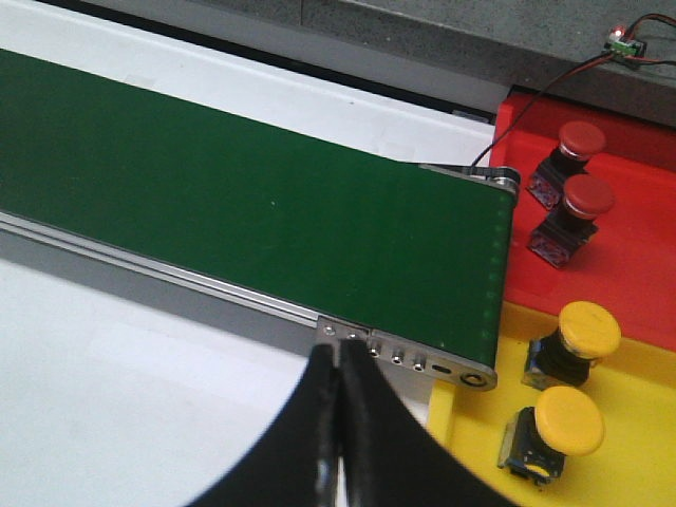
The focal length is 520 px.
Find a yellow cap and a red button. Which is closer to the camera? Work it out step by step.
Yellow cap: pixel (568, 419), depth ~ 28.7 cm
Red button: pixel (589, 198), depth ~ 38.9 cm
Compare the depths: 28.7 < 38.9
Closer to the camera: yellow cap
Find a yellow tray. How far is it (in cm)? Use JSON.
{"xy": [632, 386], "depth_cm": 38.3}
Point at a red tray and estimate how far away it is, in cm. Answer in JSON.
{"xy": [623, 271], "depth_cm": 44.5}
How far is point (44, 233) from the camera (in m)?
0.345
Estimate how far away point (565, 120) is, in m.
0.519
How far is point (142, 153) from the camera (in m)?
0.387
